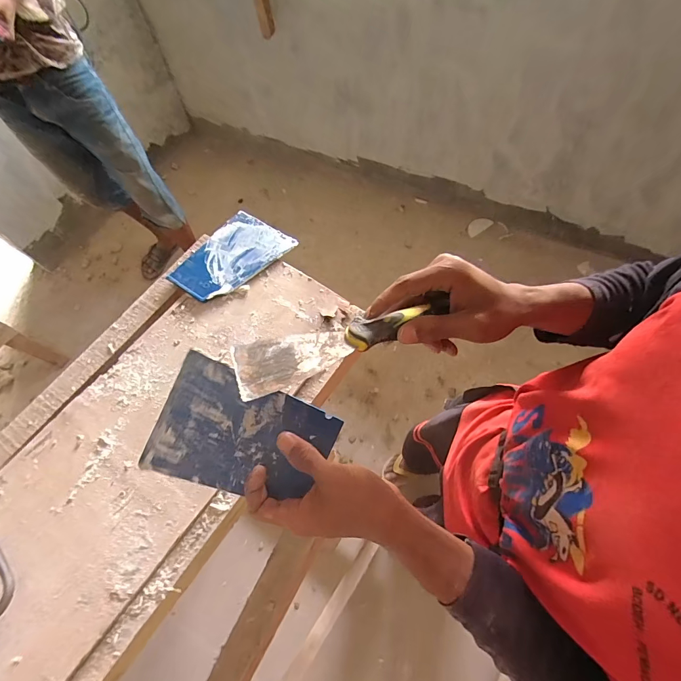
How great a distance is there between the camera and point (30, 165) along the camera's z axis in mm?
1527

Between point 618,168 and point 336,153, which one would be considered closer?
point 618,168

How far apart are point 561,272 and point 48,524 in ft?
6.473

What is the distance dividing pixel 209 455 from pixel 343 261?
1.474m

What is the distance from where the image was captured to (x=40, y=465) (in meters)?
0.388

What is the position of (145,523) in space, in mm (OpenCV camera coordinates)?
(-194, 182, 364)

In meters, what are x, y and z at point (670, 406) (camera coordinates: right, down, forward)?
(0.195, 0.039, 0.216)

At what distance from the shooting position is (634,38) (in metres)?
0.967

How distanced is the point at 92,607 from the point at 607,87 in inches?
64.41

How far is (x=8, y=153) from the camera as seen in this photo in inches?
56.68

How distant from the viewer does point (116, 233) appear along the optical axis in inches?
74.84

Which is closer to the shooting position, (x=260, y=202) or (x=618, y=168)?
(x=618, y=168)

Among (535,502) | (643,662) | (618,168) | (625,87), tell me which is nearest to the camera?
(643,662)

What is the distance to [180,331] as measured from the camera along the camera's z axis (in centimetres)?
45.5

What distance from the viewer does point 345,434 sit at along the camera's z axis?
1.344 metres

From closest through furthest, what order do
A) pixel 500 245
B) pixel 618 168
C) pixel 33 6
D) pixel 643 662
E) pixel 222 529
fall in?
pixel 643 662 → pixel 222 529 → pixel 33 6 → pixel 618 168 → pixel 500 245

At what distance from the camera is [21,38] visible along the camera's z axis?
3.075 ft

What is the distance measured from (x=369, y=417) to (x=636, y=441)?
1.175m

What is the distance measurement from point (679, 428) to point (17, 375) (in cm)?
205.4

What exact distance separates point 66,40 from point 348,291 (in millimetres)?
1184

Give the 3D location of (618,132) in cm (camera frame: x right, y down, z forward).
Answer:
(93.0, -69.5, 122.5)

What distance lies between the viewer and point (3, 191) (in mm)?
1524

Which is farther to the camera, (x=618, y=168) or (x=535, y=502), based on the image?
(x=618, y=168)
